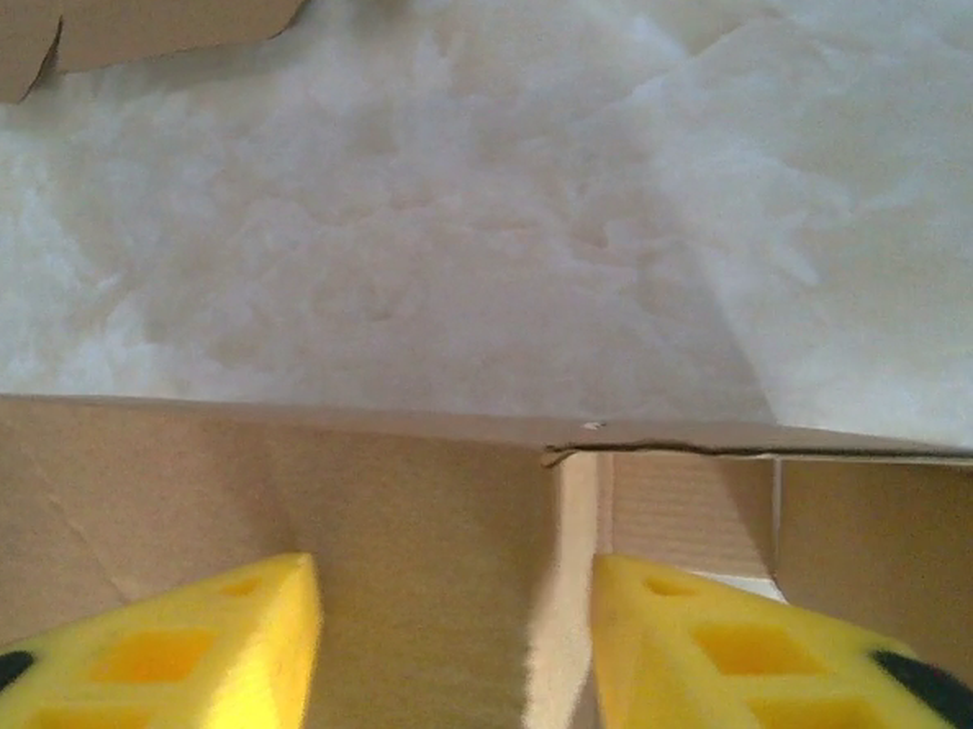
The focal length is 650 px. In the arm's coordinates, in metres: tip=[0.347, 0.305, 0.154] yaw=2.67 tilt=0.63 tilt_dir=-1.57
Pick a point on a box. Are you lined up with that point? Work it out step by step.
Box: pixel (454, 531)
Where the gripper would land if lowered straight down: (453, 586)
Error right in the picture ≈ 0.001 m
Error up in the picture ≈ 0.009 m
Picture right, in the arm's axes = (cos(yaw), sin(yaw)) = (cos(2.67), sin(2.67)) = (-0.891, 0.454)
Picture up, in the arm's axes = (-sin(yaw), cos(yaw)) = (-0.454, -0.891)
Move = error right × picture right + error up × picture up = 0.001 × (-0.891, 0.454) + 0.009 × (-0.454, -0.891) = (-0.005, -0.008) m
Goal = tip + move = (0.347, 0.305) + (-0.005, -0.008) = (0.342, 0.297) m
Distance to move = √((-0.005)² + (-0.008)²) = 0.009 m
Lined up (within 0.02 m)? 0.009 < 0.02, so yes
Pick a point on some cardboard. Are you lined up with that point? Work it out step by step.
Cardboard: pixel (17, 9)
Where the gripper would land if lowered straight down: (453, 586)
Error right in the picture ≈ -0.276 m
Error up in the picture ≈ 0.231 m
Picture right, in the arm's axes = (cos(yaw), sin(yaw)) = (cos(2.67), sin(2.67)) = (-0.891, 0.454)
Picture up, in the arm's axes = (-sin(yaw), cos(yaw)) = (-0.454, -0.891)
Move = error right × picture right + error up × picture up = -0.276 × (-0.891, 0.454) + 0.231 × (-0.454, -0.891) = (0.141, -0.331) m
Goal = tip + move = (0.347, 0.305) + (0.141, -0.331) = (0.488, -0.026) m
Distance to move = √(0.141² + (-0.331)²) = 0.360 m
Lined up (within 0.02 m)? 0.360 ≥ 0.02, so no
